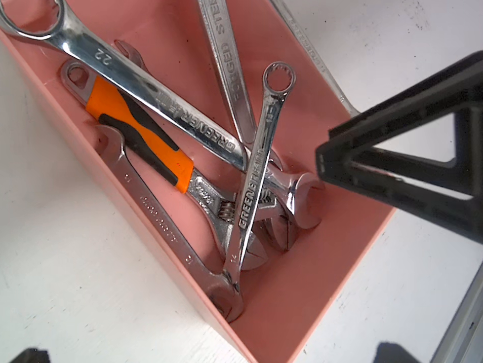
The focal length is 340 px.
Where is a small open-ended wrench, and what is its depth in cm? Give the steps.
Pixel: (215, 285)
Opposite edges: (97, 127), (238, 315)
Apparent span = sqrt((238 - 97)^2 + (315 - 127)^2) = 235 px
True span: about 16.5 cm
Depth = focal length * true span / apparent span = 340 * 16.5 / 235 = 23.9 cm
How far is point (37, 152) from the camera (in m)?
0.236
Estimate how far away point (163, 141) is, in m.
0.257
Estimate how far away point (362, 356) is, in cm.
30.2
